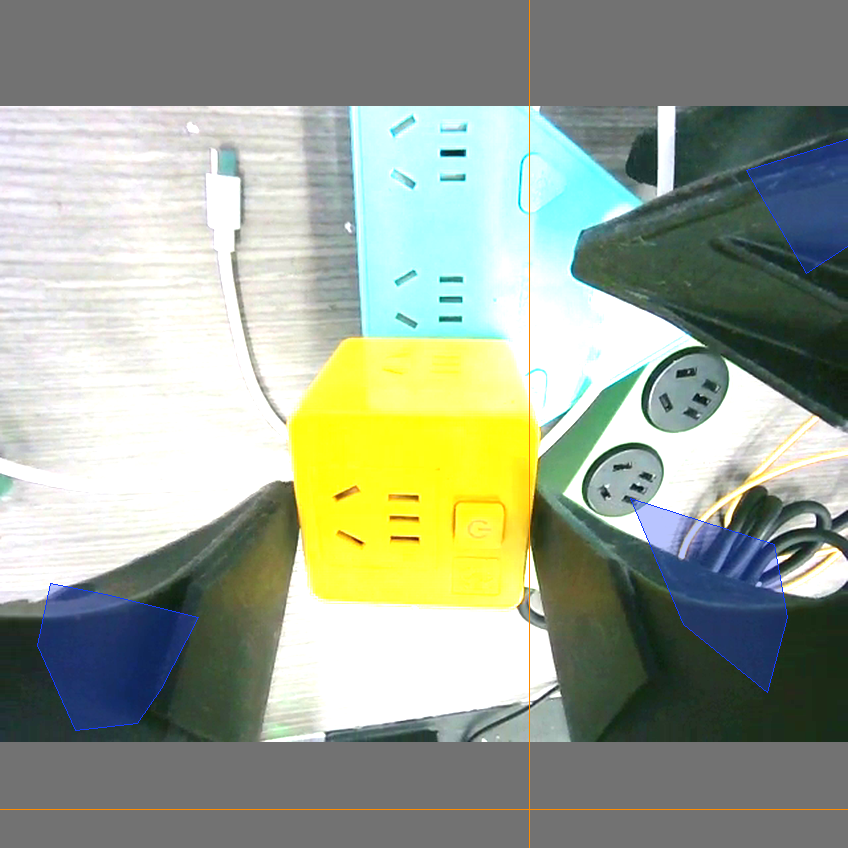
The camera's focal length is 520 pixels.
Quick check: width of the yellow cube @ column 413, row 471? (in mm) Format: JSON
{"answer_mm": 58}
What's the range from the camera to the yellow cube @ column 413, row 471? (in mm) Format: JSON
{"answer_mm": 122}
